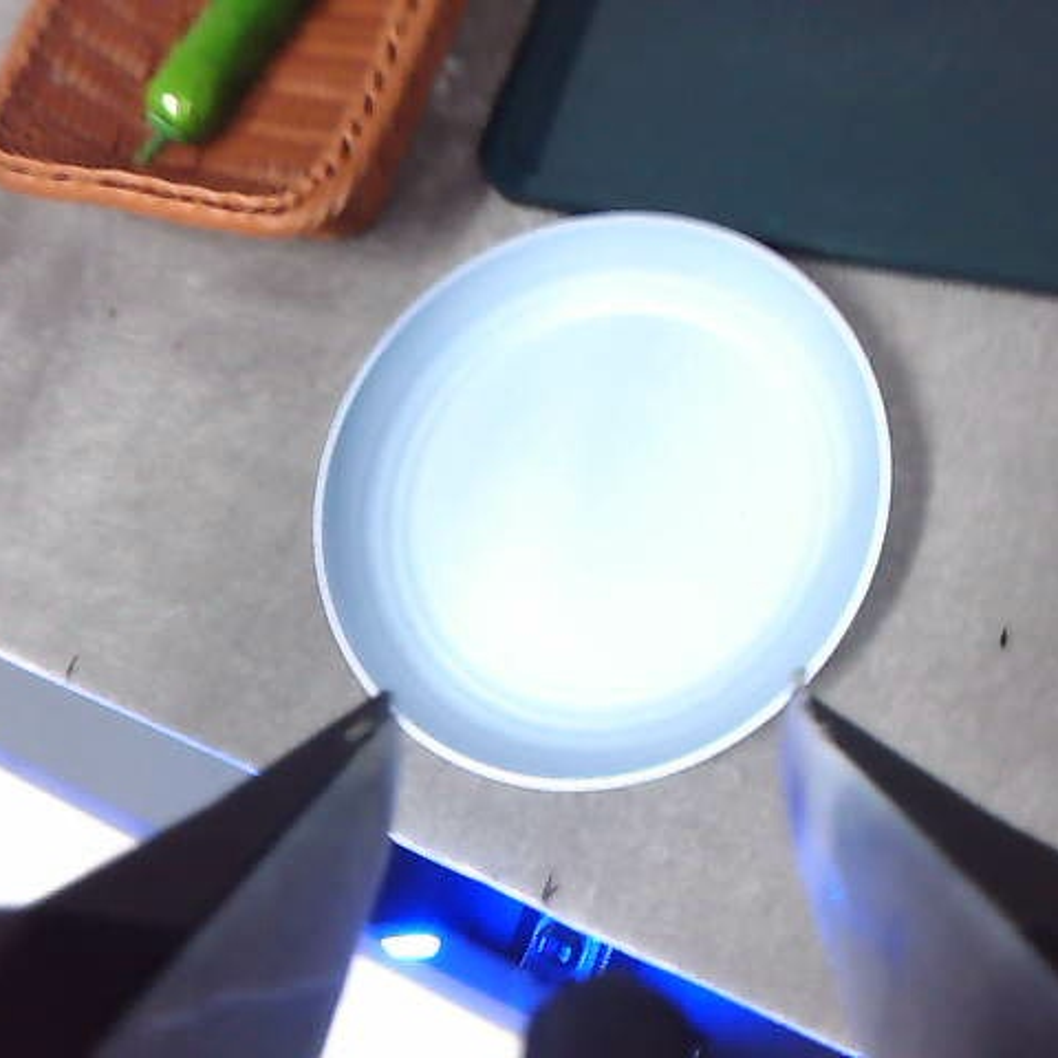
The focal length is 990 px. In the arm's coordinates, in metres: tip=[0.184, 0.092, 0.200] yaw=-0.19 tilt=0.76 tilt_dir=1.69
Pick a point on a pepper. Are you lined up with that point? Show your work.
Pepper: pixel (230, 42)
Spot straight below the gripper: (756, 817)
Offset right in the picture ~ -0.203 m
Offset up in the picture ~ 0.313 m
Picture right, in the arm's axes = (cos(yaw), sin(yaw)) = (cos(-0.19), sin(-0.19)) = (0.982, -0.189)
Picture up, in the arm's axes = (-sin(yaw), cos(yaw)) = (0.189, 0.982)
Move = offset right * picture right + offset up * picture up = -0.203 * (0.982, -0.189) + 0.313 * (0.189, 0.982) = (-0.140, 0.346) m
New position = tip + move = (0.184, 0.092) + (-0.140, 0.346) = (0.044, 0.438) m
Distance to move = sqrt((-0.140)**2 + 0.346**2) = 0.373 m
Lined up (within 0.02 m)? 0.373 >= 0.02, so no
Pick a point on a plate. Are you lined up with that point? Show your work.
Plate: pixel (602, 494)
Spot straight below the gripper: (756, 817)
Offset right in the picture ~ -0.049 m
Offset up in the picture ~ 0.110 m
Picture right, in the arm's axes = (cos(yaw), sin(yaw)) = (cos(-0.19), sin(-0.19)) = (0.982, -0.189)
Picture up, in the arm's axes = (-sin(yaw), cos(yaw)) = (0.189, 0.982)
Move = offset right * picture right + offset up * picture up = -0.049 * (0.982, -0.189) + 0.110 * (0.189, 0.982) = (-0.027, 0.117) m
New position = tip + move = (0.184, 0.092) + (-0.027, 0.117) = (0.157, 0.209) m
Distance to move = sqrt((-0.027)**2 + 0.117**2) = 0.120 m
Lined up (within 0.02 m)? 0.120 >= 0.02, so no
